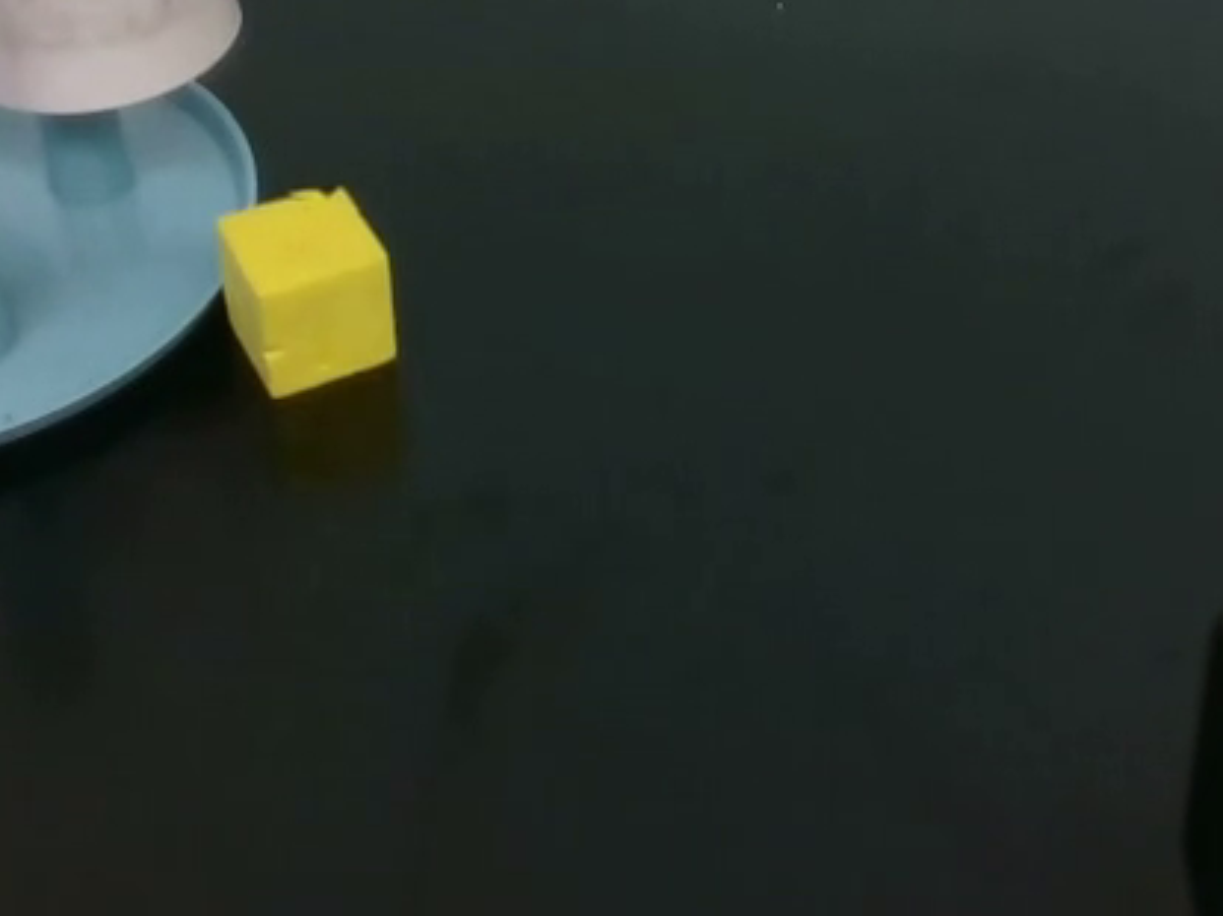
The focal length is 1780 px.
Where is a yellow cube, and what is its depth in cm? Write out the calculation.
Pixel: (302, 255)
Edges: (280, 202), (338, 375)
Size in the image = √((338 - 280)² + (375 - 202)²) = 182 px
Actual size ≈ 4.1 cm
Depth = focal length · actual size / size in the image = 1780 · 4.1 / 182 = 40.1 cm
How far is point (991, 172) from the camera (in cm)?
45.8
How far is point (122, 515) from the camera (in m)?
0.36
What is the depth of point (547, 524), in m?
0.36
